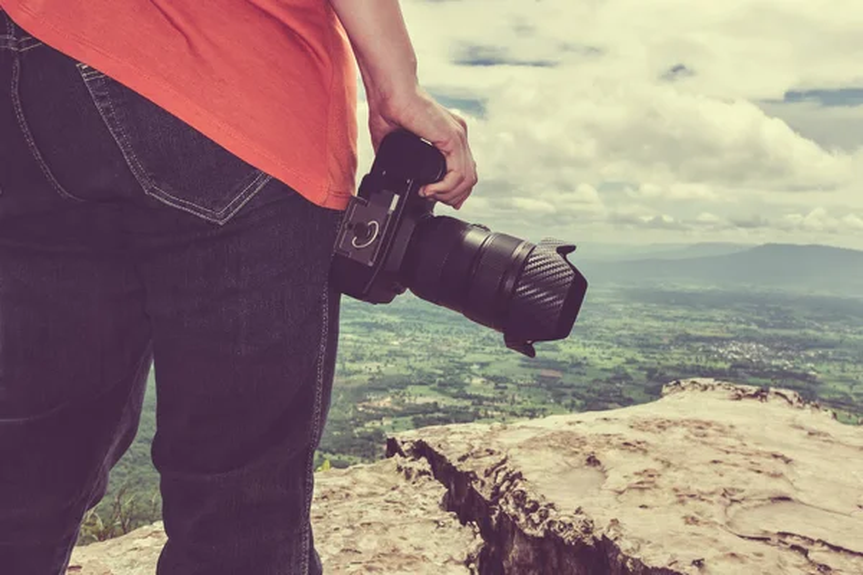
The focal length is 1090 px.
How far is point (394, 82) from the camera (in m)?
0.827
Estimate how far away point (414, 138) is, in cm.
86.1
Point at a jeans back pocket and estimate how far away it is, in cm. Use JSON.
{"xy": [173, 153], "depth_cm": 76.9}
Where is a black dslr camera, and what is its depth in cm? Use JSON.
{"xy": [449, 255], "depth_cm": 90.9}
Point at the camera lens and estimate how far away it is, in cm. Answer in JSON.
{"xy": [495, 278], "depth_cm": 90.1}
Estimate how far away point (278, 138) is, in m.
0.790
